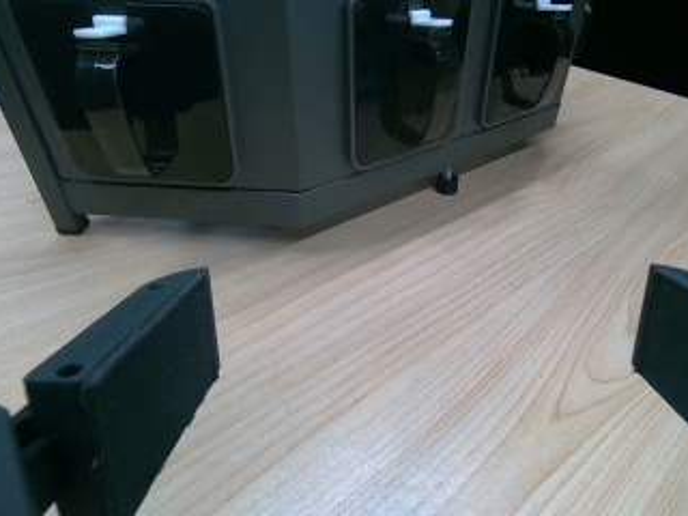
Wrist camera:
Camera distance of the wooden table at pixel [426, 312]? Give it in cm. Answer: 23.0 cm
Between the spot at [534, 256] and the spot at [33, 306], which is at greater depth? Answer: the spot at [534, 256]
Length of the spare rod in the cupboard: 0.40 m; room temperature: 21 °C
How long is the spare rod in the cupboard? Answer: 0.40 m
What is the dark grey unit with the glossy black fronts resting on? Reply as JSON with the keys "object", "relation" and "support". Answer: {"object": "dark grey unit", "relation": "on", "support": "wood-grain table"}
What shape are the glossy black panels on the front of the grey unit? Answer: Rectangular with rounded corners
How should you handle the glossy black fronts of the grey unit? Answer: Gently, to avoid scratching them
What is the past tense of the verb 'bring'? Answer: Brought
